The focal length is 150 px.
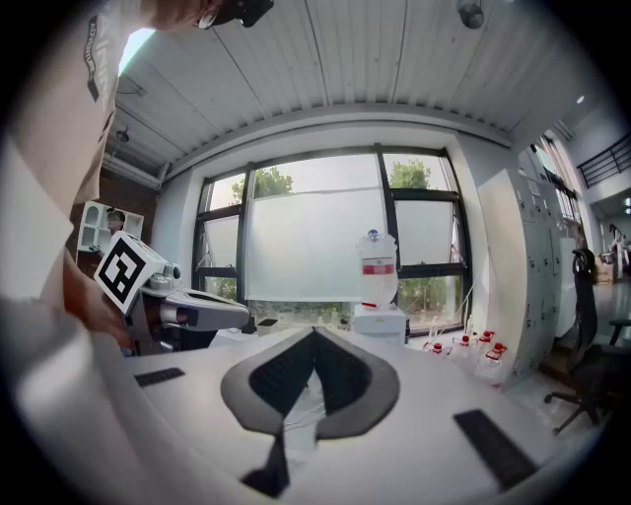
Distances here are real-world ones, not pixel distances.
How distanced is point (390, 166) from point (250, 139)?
1748 millimetres

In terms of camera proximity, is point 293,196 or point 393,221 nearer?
point 393,221

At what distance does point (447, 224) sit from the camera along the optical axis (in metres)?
1.362

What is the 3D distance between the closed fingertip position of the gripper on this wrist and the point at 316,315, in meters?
1.586

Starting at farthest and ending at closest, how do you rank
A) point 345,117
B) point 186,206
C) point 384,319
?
point 186,206 > point 345,117 > point 384,319

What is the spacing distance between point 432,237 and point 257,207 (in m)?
2.094

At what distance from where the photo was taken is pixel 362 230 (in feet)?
4.958

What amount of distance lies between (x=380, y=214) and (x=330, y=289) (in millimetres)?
955

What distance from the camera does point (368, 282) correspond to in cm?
85.1

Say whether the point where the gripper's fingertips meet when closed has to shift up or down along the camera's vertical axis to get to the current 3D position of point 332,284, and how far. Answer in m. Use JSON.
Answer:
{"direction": "down", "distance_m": 0.274}

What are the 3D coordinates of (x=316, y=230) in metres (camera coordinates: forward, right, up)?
(1.603, -0.001, 0.250)

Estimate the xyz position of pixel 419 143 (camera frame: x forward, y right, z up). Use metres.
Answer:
(1.374, 1.267, 1.359)

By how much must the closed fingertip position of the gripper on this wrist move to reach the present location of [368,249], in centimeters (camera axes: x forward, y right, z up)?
(75.9, 31.4, 7.8)

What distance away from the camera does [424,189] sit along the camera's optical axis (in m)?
1.360

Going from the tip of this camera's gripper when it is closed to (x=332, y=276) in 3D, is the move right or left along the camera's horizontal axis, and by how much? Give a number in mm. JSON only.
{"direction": "right", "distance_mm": 170}

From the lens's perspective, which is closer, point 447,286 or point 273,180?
point 447,286

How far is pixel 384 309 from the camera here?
2.745 ft

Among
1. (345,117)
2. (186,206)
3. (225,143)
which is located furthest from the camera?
(186,206)

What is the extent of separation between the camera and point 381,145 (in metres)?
1.511

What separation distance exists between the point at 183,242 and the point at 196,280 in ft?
1.923

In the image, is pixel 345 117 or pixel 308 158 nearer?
pixel 345 117

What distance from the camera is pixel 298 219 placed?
1.657 meters

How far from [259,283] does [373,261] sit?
1.345 metres

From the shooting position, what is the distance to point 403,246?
4.649 ft

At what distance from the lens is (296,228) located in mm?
1651

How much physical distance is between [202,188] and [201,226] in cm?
62.6

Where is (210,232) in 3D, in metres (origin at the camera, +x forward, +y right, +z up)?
(1.940, -1.595, 0.314)
